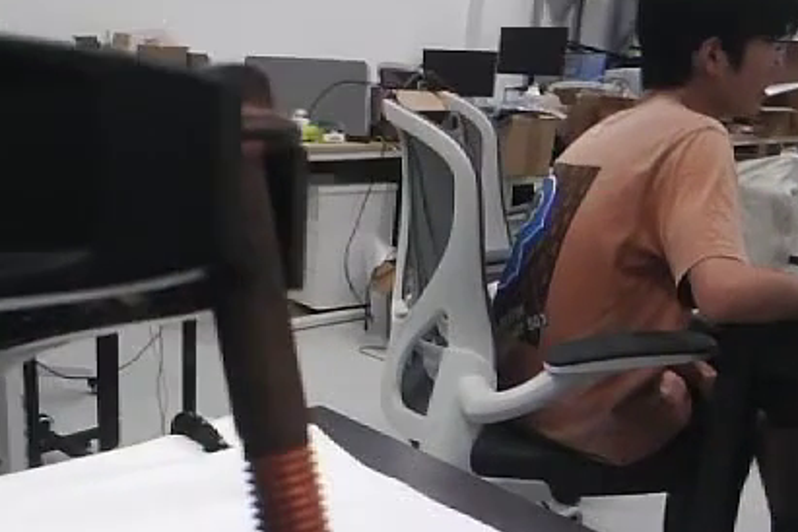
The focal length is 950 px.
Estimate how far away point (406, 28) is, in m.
5.561
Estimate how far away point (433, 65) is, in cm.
551.7
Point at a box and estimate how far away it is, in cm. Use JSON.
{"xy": [529, 133], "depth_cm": 336.7}
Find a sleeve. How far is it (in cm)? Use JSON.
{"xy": [698, 216], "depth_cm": 136.8}
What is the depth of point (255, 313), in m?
0.117
